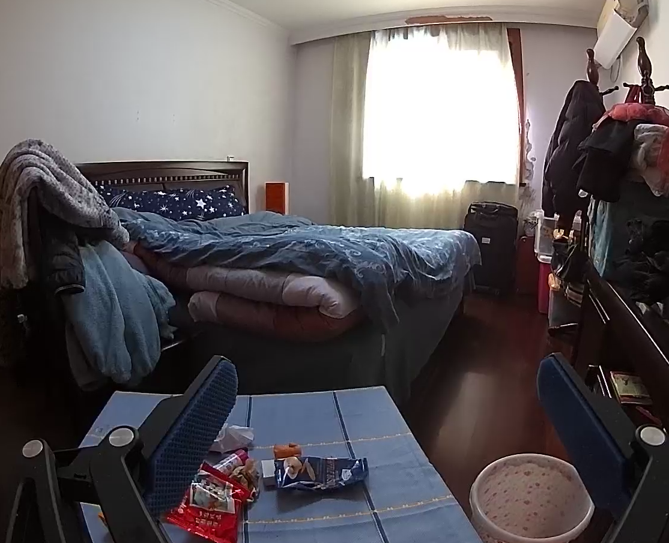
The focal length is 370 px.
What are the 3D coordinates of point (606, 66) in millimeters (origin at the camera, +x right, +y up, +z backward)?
(2190, 1701, -2040)

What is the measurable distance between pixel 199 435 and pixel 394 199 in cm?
347.4

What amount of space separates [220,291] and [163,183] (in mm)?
1894

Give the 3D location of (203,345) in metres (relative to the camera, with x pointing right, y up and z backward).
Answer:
(-0.417, -0.234, -1.091)

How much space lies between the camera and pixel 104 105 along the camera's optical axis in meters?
1.953

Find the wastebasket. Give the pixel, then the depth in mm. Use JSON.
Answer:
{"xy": [529, 512], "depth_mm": 558}

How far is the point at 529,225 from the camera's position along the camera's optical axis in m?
2.809

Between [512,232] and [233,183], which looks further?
[233,183]

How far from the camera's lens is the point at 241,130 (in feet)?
10.593

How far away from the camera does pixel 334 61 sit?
3433mm

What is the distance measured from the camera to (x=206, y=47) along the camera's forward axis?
2620mm

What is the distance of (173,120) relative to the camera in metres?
2.535

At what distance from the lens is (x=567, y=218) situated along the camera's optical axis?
163.7cm

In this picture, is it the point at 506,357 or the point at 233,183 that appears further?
the point at 233,183

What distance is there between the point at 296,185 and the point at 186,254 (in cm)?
292.7

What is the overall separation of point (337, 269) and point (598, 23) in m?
3.350

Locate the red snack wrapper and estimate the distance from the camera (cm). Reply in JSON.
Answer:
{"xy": [209, 503], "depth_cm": 36.4}

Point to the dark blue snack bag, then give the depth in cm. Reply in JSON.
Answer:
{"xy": [322, 471], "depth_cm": 46.7}

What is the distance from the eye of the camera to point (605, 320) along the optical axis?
0.930 meters

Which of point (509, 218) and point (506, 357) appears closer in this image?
point (506, 357)
